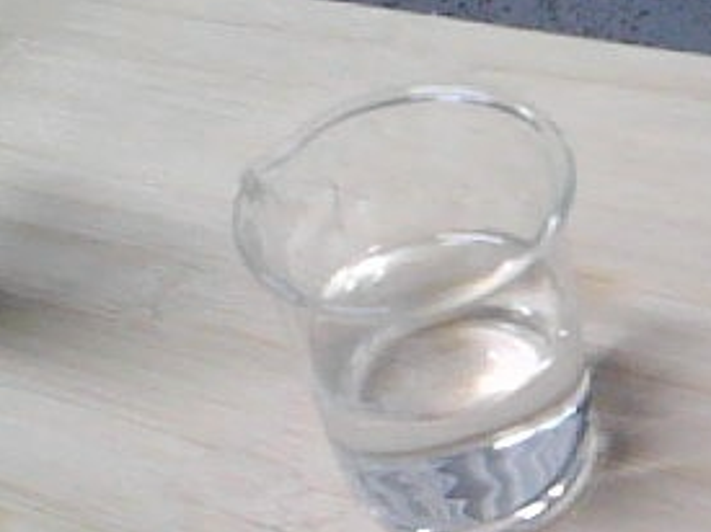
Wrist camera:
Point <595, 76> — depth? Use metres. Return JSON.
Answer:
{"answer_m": 0.288}
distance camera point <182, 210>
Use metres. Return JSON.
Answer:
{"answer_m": 0.283}
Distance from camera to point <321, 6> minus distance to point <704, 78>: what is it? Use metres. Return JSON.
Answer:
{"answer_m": 0.055}
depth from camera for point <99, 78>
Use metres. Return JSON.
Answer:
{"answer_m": 0.328}
